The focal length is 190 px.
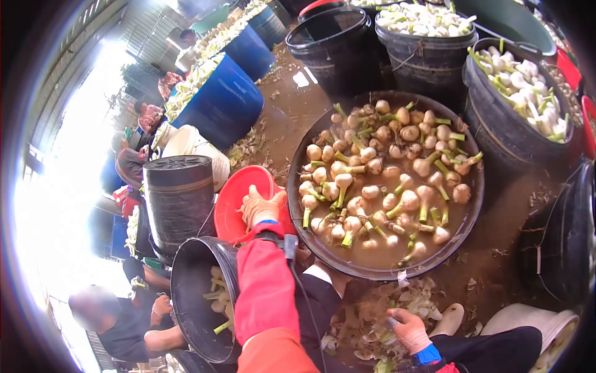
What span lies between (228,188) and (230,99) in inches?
24.15

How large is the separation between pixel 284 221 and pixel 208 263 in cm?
29.4

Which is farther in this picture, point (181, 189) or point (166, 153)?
point (166, 153)

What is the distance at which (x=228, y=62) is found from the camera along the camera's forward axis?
883 mm

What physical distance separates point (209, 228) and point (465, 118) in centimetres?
100.5

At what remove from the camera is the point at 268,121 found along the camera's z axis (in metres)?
1.12

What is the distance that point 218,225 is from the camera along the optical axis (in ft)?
2.05

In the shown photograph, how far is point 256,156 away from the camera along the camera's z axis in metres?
1.05

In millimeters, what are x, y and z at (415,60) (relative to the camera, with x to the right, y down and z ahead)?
(306, -404, 431)

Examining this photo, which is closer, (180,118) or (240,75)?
(180,118)

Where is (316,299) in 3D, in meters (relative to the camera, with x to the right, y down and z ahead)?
(0.002, 0.249, 0.399)

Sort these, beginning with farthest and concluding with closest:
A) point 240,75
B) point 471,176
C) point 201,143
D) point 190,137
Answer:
point 240,75 → point 201,143 → point 190,137 → point 471,176

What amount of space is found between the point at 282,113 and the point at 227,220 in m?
0.73

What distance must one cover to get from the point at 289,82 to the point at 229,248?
3.856ft

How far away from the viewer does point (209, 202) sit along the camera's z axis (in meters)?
0.67

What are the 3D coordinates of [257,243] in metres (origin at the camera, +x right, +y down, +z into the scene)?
(-0.115, 0.102, 0.358)

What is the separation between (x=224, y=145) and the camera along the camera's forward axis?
1.17 meters

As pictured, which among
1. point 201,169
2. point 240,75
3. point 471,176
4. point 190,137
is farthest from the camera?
point 240,75

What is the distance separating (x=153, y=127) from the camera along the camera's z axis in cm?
211.6

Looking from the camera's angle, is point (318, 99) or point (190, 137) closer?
point (190, 137)

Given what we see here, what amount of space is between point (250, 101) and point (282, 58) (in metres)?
0.70

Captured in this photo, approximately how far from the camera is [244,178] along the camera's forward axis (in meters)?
0.65

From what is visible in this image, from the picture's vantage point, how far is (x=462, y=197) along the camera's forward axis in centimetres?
41.0
